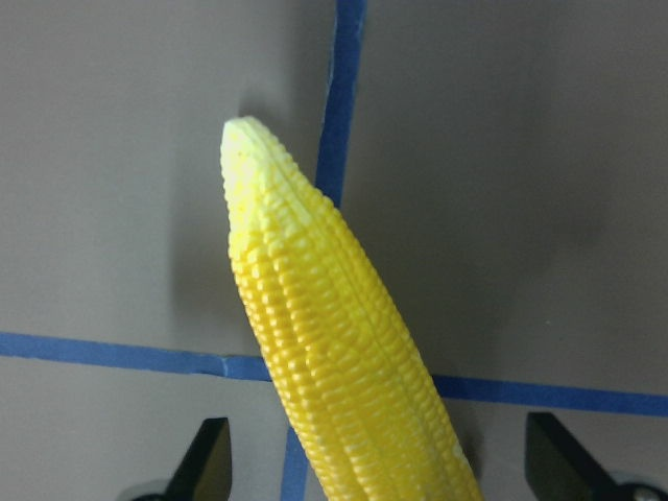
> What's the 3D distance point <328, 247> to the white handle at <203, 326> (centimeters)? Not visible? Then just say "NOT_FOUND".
NOT_FOUND
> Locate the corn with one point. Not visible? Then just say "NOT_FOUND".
<335, 333>
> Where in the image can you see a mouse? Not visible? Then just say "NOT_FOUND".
NOT_FOUND
